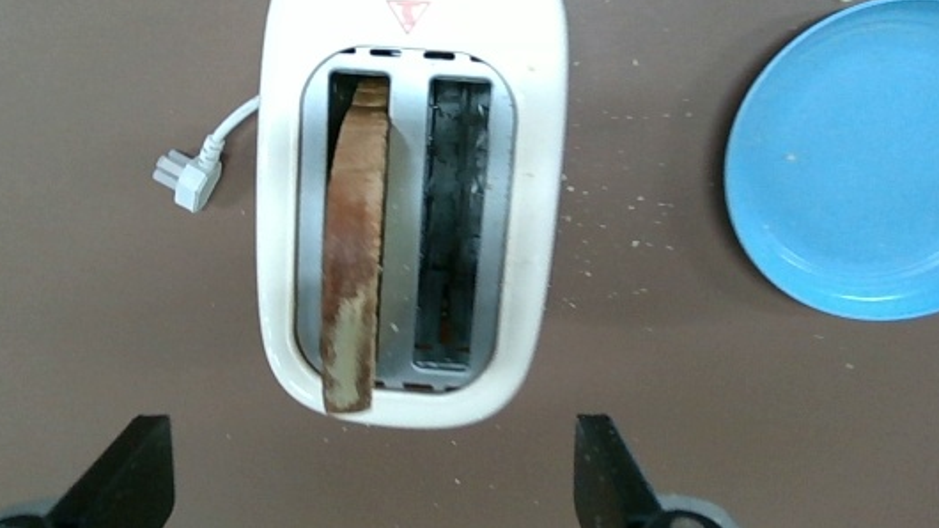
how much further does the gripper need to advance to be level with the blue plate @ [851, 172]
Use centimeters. It's 26.4 cm.
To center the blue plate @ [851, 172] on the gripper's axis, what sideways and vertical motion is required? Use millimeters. You'd move 279 mm right and 38 mm up.
